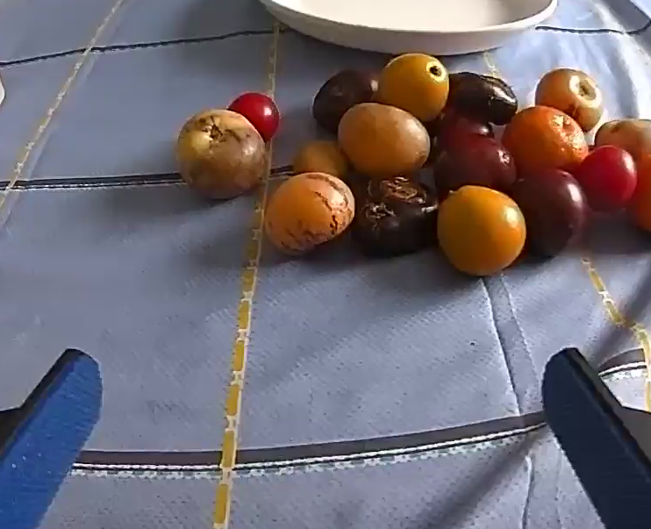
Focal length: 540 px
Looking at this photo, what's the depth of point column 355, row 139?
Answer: about 25.7 cm
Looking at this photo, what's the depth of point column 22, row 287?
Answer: about 23.4 cm
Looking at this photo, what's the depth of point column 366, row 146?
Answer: about 25.5 cm
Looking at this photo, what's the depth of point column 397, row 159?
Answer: about 25.5 cm
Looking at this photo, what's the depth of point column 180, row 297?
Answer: about 23.0 cm
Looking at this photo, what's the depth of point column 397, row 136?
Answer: about 25.2 cm
